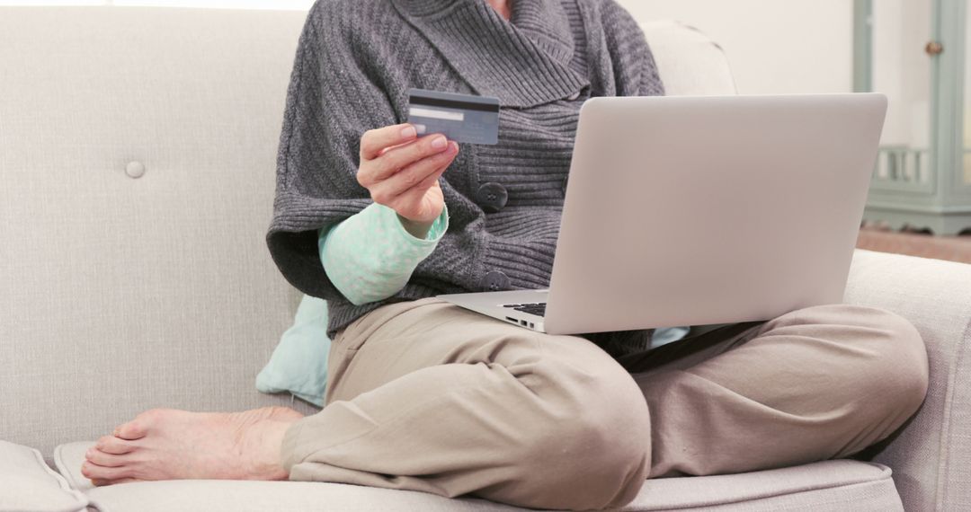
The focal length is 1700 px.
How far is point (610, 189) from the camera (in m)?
1.494
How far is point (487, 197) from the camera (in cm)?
183.4
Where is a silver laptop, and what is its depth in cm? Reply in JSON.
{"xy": [703, 210], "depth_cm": 153.7}
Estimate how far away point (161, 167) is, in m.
1.949
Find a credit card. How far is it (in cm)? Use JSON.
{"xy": [454, 116], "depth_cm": 148.4}
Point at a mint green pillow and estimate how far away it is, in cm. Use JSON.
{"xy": [300, 355], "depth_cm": 190.1}
